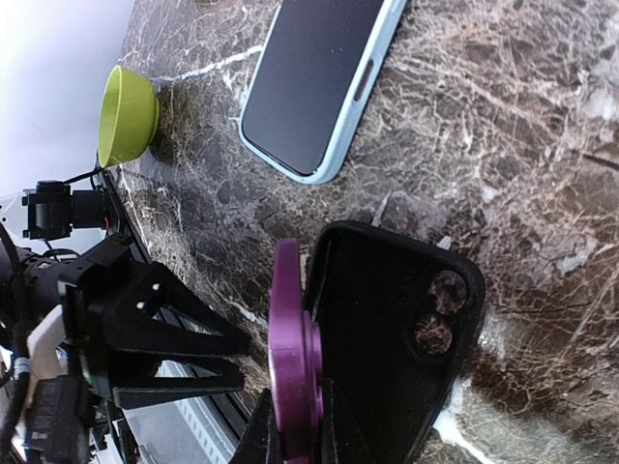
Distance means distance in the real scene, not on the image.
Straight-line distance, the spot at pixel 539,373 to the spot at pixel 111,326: 18 centimetres.
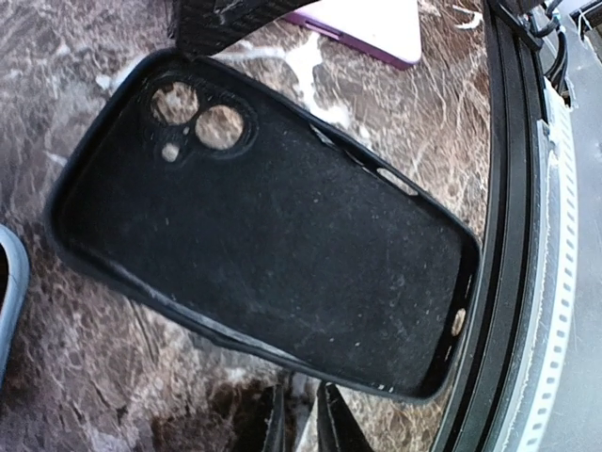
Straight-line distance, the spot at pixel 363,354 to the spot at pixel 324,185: 6 centimetres.
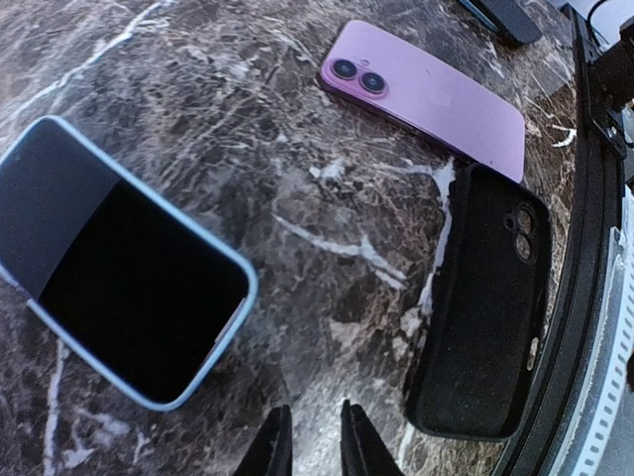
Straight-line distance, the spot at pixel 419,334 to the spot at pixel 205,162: 13 centimetres.
